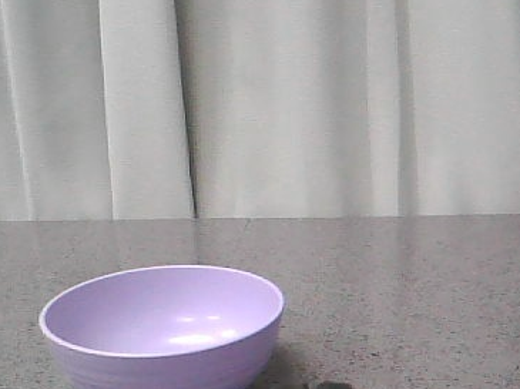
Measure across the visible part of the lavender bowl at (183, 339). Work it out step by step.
Physical span ≈ 11.4 cm
Edges: (52, 354), (276, 330)
Span in the image = √((276 - 52)² + (354 - 330)²) = 225 px
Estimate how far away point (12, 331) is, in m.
0.516
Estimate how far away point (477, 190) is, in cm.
80.9
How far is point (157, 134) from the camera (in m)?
0.782
